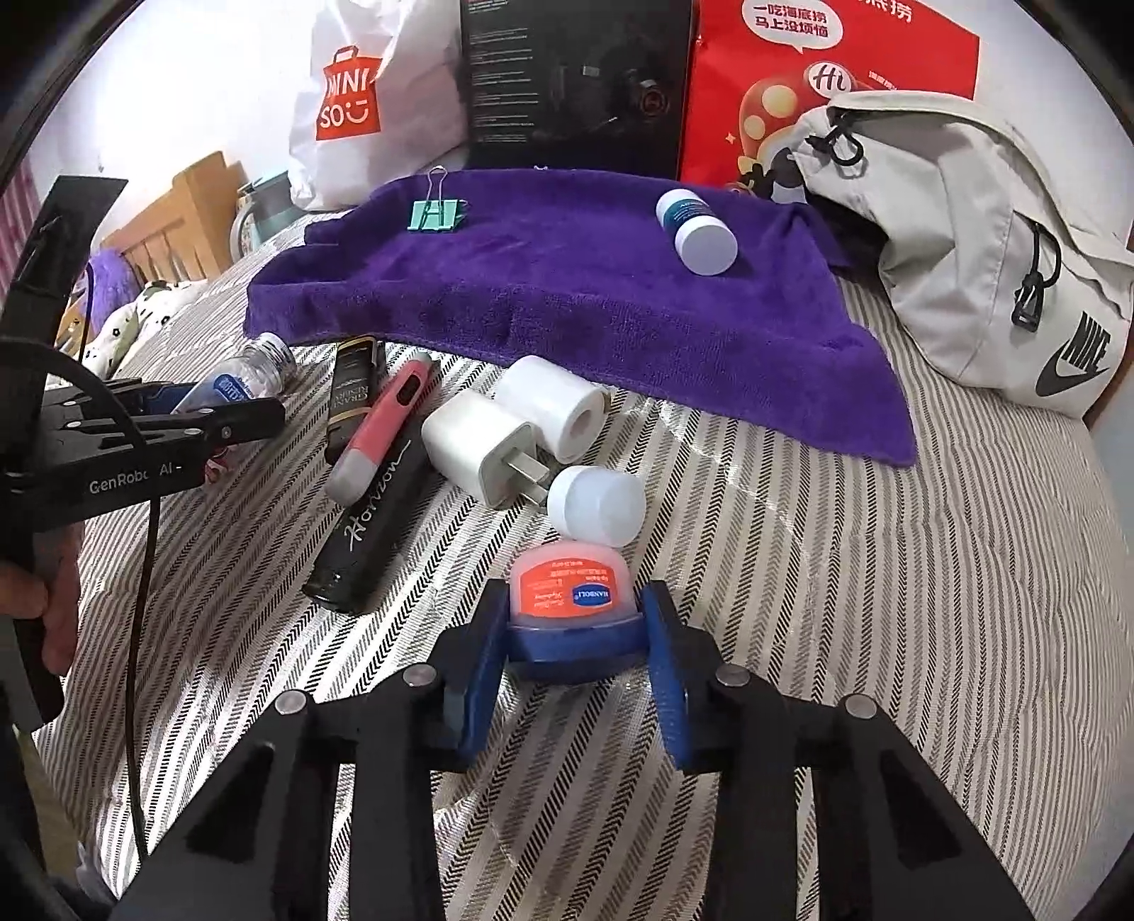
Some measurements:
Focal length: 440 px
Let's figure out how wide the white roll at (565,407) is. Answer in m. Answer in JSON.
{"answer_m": 0.022}
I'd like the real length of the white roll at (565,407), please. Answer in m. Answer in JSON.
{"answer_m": 0.039}
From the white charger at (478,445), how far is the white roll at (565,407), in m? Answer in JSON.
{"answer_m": 0.030}
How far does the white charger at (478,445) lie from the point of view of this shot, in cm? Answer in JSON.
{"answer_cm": 12.9}
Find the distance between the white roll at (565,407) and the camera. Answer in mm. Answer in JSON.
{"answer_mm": 137}
